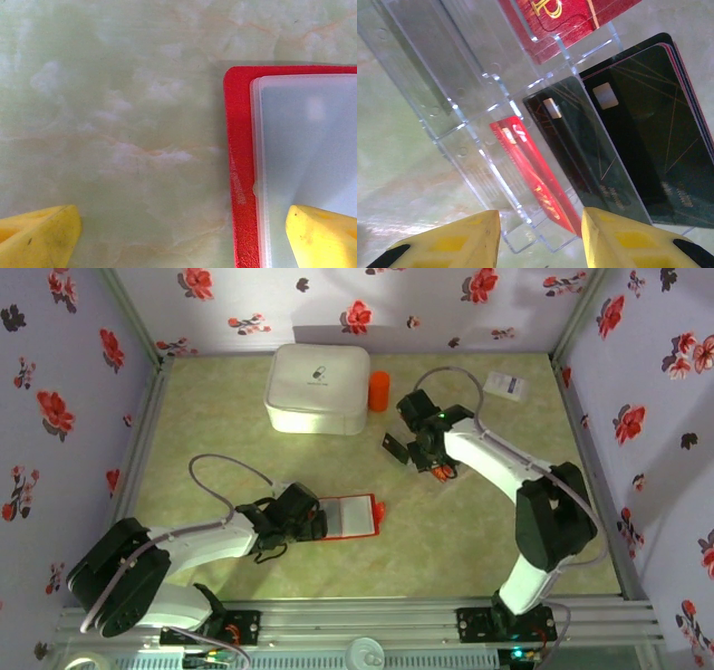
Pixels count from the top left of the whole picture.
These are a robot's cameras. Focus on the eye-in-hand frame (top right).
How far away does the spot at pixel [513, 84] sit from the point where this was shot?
17.5 centimetres
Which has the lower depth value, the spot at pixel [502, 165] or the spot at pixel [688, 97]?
the spot at pixel [688, 97]
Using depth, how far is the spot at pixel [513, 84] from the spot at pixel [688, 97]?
12.4 centimetres
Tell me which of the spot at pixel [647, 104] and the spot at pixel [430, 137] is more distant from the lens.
the spot at pixel [430, 137]
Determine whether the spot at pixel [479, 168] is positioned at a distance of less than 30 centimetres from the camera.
yes
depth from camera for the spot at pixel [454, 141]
16.9 centimetres
